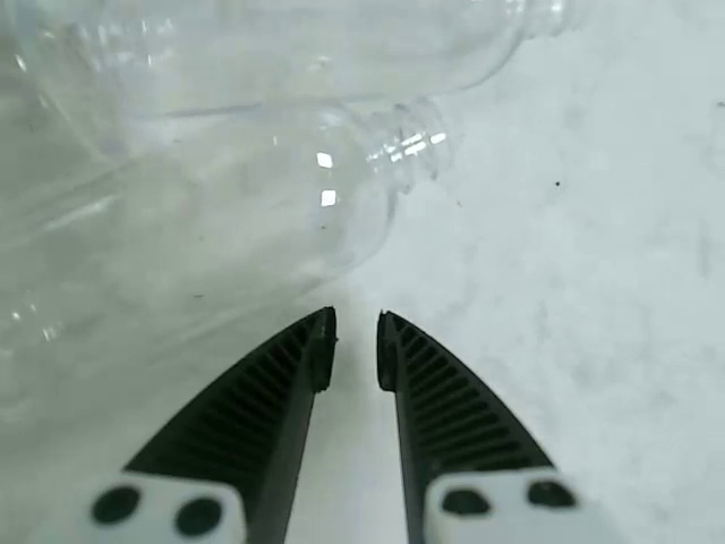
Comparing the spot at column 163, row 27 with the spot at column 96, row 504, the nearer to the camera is the spot at column 96, row 504.
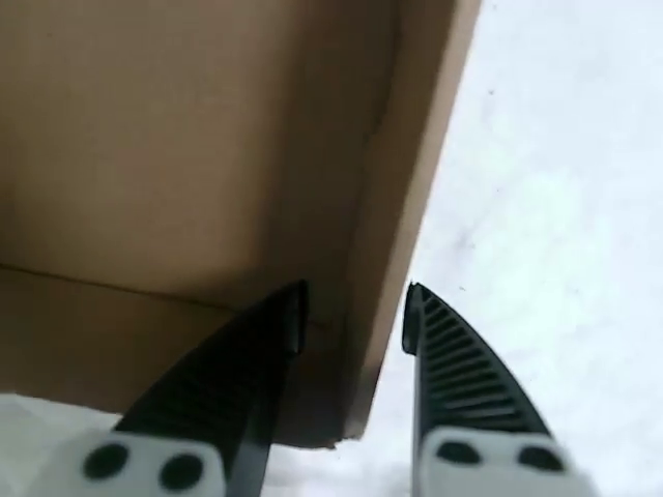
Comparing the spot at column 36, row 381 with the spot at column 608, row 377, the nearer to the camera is the spot at column 36, row 381.
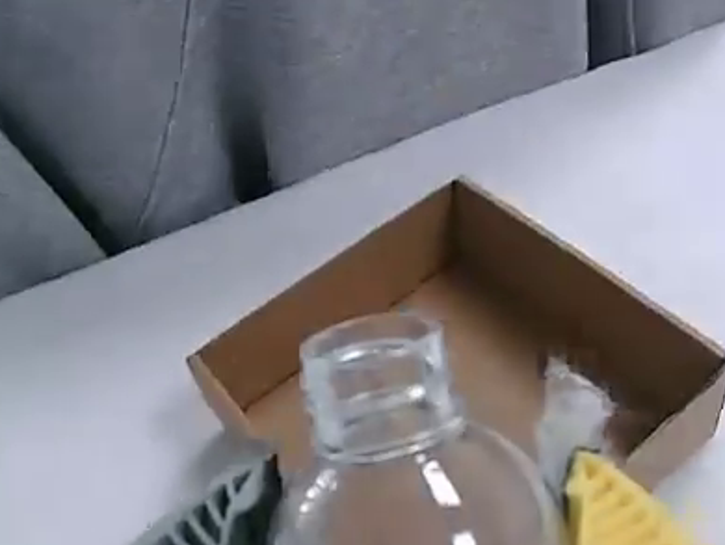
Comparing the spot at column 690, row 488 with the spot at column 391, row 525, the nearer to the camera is the spot at column 391, row 525.
